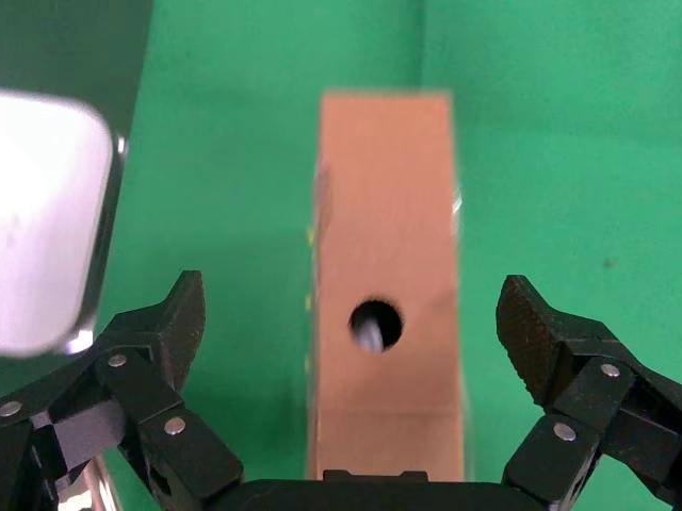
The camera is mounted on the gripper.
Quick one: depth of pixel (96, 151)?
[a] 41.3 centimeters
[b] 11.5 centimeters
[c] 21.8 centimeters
a

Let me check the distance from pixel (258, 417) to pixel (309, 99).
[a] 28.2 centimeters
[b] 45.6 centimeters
a

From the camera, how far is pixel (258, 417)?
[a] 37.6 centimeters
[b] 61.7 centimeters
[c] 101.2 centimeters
a

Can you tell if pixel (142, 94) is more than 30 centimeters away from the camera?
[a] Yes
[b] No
a

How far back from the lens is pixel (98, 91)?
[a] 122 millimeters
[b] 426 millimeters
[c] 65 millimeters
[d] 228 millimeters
b

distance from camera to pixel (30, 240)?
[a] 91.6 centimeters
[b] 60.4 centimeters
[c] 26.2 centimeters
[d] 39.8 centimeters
d

